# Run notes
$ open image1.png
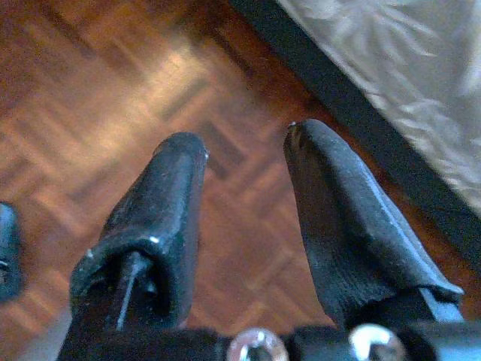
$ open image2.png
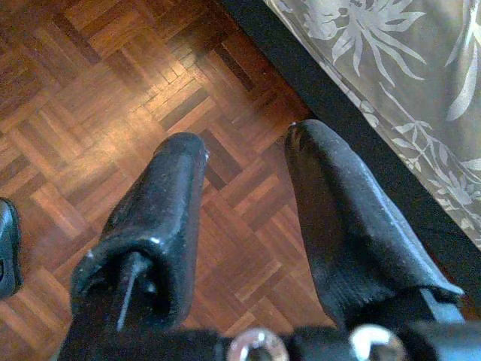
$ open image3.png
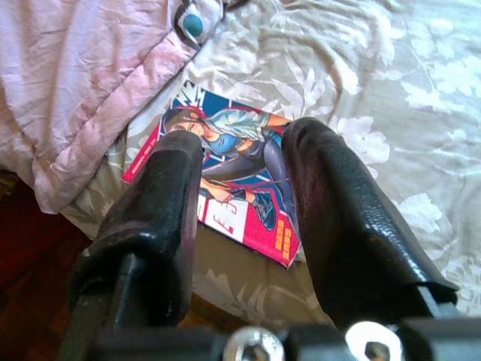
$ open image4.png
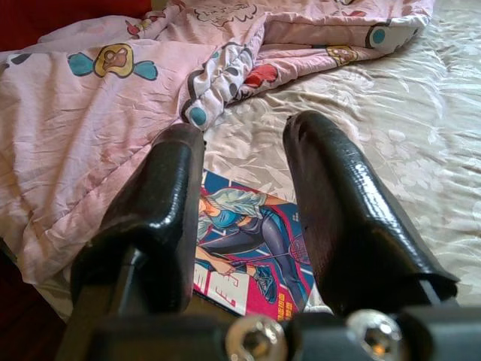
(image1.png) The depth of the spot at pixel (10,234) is 61.2 centimeters.
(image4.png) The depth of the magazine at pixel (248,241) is 34.8 centimeters.
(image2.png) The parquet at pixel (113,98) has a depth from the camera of 67.5 centimeters.
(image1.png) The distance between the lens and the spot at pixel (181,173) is 6.8 centimeters.
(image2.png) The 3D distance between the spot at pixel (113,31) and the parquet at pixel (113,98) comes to 15.1 centimeters.
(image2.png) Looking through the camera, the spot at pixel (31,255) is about 65.1 centimeters away.
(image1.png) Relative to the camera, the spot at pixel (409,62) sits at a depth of 42.4 centimeters.
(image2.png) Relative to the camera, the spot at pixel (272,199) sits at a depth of 74.5 centimeters.
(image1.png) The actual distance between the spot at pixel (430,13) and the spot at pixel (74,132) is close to 66.6 centimeters.
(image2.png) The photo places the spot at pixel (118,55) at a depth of 67.7 centimeters.
